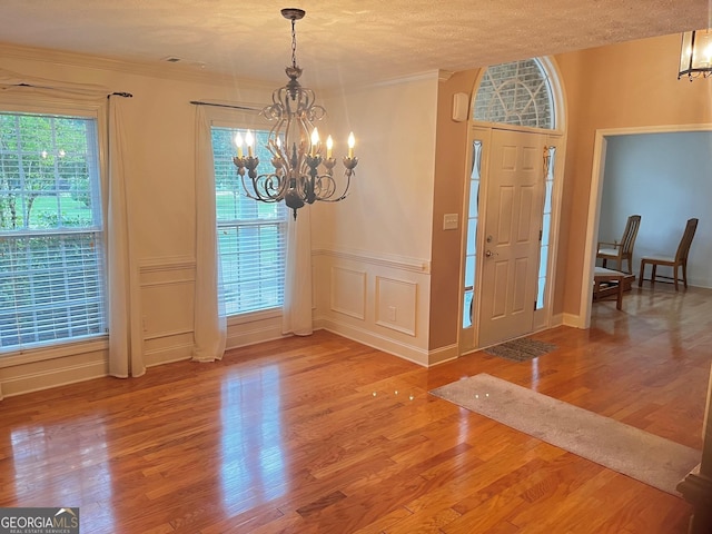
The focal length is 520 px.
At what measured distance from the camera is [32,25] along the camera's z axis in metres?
2.92

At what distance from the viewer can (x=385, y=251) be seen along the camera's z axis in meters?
4.67

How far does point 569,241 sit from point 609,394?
213 cm

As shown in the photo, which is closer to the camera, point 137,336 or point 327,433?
point 327,433

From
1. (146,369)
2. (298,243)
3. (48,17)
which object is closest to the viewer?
(48,17)

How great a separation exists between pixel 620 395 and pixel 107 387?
152 inches

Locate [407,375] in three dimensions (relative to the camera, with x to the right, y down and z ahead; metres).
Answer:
(0.42, 0.88, 4.20)

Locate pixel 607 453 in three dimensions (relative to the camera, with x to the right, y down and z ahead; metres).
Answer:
(1.48, 1.09, 3.02)

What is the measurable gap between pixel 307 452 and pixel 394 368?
148 centimetres

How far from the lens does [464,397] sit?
3.75m

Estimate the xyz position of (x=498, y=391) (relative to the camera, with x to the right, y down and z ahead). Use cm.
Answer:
(107, 93, 388)

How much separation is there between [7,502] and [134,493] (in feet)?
1.92

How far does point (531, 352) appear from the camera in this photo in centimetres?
478

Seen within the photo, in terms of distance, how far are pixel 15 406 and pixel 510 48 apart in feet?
13.4

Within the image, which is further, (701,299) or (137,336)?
(701,299)

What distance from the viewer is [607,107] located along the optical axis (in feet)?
16.7

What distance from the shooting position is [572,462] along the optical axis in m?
2.94

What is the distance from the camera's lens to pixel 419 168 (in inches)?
167

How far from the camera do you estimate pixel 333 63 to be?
3.82m

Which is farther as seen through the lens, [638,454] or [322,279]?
[322,279]

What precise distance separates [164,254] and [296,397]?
166cm

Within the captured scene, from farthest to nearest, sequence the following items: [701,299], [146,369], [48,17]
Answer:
1. [701,299]
2. [146,369]
3. [48,17]

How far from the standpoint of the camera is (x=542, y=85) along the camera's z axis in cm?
502
